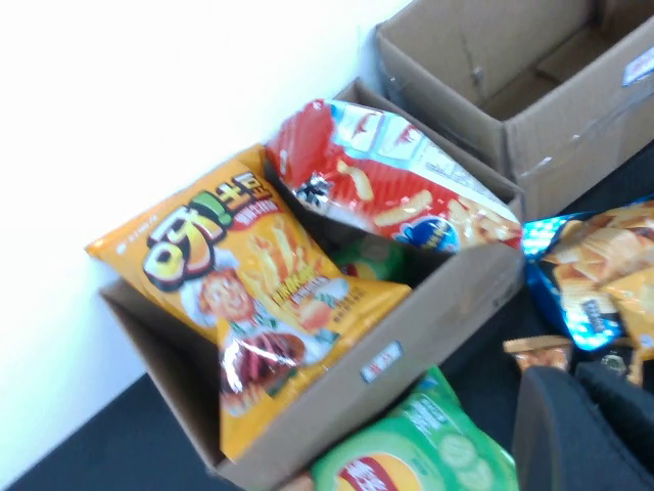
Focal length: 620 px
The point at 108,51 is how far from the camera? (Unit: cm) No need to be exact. ~44 cm
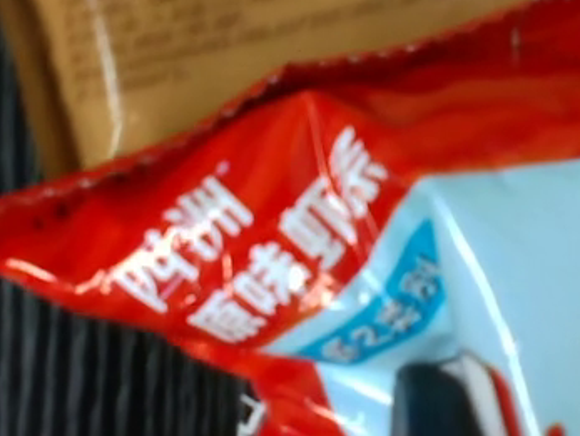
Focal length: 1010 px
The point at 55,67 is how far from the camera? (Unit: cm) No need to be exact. ~15 cm
